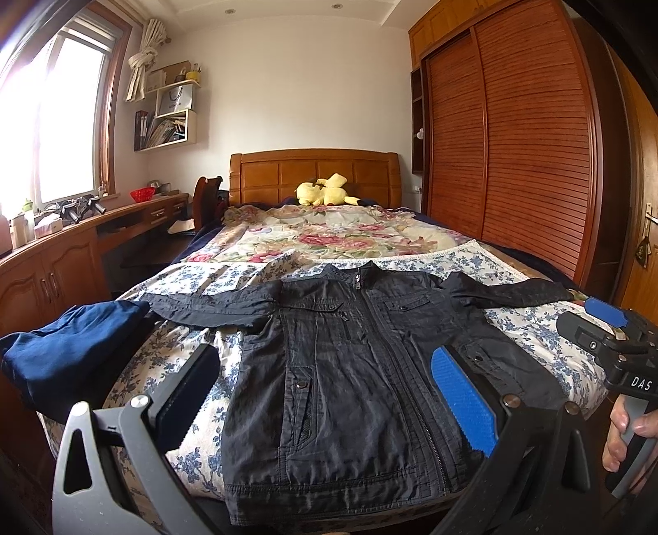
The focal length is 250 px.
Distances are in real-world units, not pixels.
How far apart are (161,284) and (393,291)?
28.70 inches

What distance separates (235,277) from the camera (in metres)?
0.770

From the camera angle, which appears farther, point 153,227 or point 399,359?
point 153,227

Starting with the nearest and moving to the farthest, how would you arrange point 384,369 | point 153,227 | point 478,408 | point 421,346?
point 478,408 < point 384,369 < point 421,346 < point 153,227

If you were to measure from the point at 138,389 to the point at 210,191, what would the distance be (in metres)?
1.385

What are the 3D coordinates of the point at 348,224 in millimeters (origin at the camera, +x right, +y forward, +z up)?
(136, 1567, 306)

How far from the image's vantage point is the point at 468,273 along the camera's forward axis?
2.574 ft

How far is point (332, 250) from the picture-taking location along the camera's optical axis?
3.474 ft

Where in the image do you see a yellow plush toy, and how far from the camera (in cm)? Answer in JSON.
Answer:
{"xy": [325, 191], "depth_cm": 185.8}

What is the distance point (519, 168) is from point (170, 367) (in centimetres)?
142.1

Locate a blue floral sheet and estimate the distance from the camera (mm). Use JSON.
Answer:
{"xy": [534, 329], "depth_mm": 438}

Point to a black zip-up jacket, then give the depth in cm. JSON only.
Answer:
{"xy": [349, 370], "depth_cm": 37.9}

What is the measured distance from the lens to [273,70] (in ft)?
5.411

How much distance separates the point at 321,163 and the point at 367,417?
2009 millimetres

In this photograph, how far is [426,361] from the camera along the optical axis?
0.388 meters

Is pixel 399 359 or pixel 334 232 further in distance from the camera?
pixel 334 232

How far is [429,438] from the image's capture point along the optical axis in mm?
243

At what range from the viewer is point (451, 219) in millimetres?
1516

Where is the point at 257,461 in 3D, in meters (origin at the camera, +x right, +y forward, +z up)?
(-0.075, 0.212, -0.205)

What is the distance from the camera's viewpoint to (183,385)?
74mm

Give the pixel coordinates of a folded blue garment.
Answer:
(70,350)
